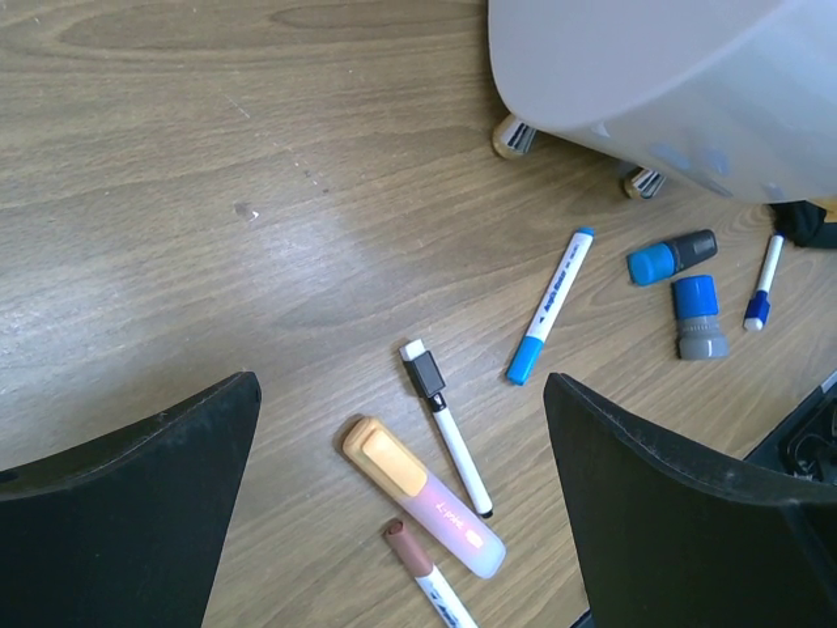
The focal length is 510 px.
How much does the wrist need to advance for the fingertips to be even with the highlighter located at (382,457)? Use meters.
0.029
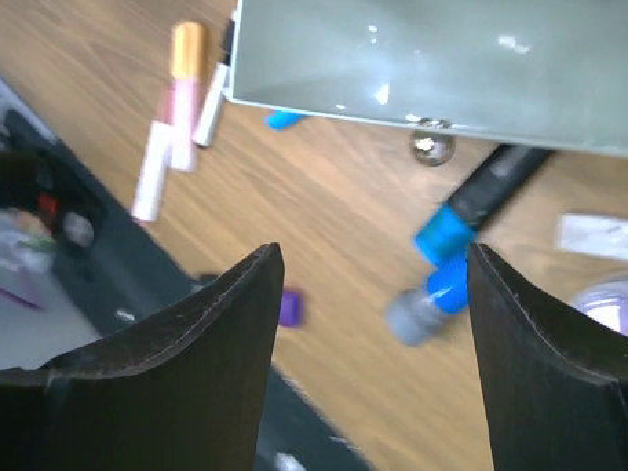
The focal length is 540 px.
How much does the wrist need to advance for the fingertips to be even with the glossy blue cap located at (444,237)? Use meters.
0.099
